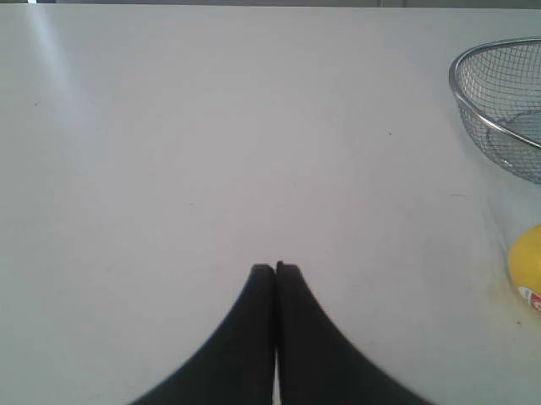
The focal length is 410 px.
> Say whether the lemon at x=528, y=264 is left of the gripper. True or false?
false
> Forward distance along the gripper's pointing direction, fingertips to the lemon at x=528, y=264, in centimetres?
11.7 centimeters
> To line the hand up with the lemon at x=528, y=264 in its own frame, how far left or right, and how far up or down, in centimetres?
right: 15.3 centimeters / down: 6.1 centimeters
